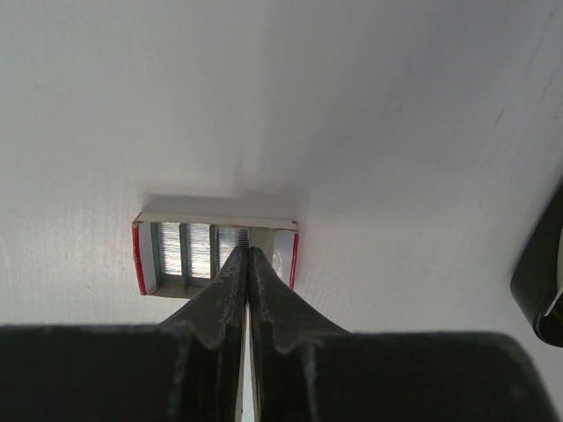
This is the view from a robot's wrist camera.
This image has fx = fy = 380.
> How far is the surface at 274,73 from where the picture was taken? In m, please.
0.134 m
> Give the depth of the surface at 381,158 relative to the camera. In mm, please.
147 mm
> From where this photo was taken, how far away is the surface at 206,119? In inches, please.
5.6 in
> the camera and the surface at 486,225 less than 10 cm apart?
no
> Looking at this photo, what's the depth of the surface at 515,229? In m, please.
0.158 m
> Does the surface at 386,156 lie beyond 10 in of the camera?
no
